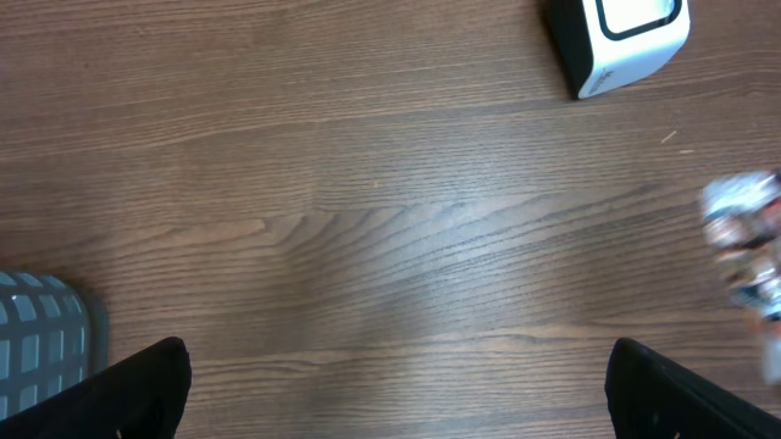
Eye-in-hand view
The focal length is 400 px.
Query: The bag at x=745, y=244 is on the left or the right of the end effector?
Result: Right, that's it.
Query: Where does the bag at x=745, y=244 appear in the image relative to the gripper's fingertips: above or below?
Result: In the image, the bag at x=745, y=244 is above the gripper's fingertips.
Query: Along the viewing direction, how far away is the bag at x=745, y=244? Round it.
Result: About 37 centimeters from the camera.
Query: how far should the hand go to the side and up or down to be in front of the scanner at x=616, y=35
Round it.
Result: Approximately 18 centimeters to the right and 7 centimeters up.
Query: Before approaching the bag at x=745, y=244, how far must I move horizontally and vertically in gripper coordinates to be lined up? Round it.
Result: Aligning the claw with the bag at x=745, y=244 in the gripper's own frame takes 33 centimeters to the right and 11 centimeters down.
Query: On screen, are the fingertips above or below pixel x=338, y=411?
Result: In the photo, the fingertips are above pixel x=338, y=411.
